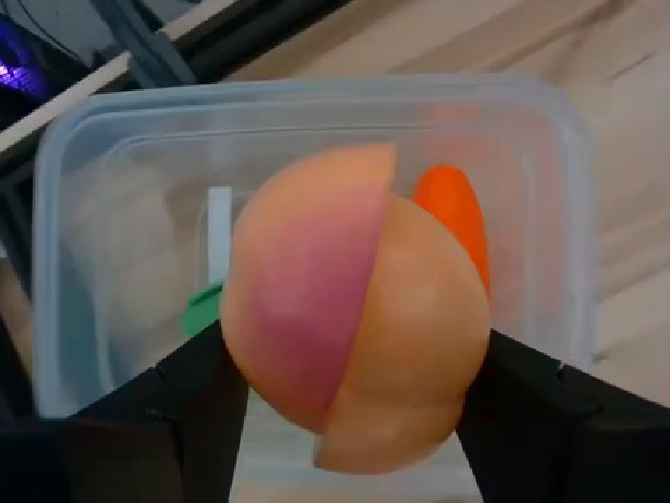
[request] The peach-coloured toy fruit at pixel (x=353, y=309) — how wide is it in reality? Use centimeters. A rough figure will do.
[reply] 5 cm
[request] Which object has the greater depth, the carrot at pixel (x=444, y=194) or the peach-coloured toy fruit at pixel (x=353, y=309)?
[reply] the carrot
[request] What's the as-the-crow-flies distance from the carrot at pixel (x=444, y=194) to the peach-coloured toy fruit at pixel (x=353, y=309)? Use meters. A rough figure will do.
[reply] 0.13 m
